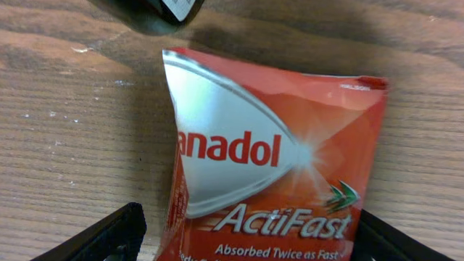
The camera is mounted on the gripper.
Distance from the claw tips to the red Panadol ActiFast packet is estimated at 0.047 metres.
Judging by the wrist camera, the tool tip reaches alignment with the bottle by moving up.
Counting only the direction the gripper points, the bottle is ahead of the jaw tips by 0.041 metres.
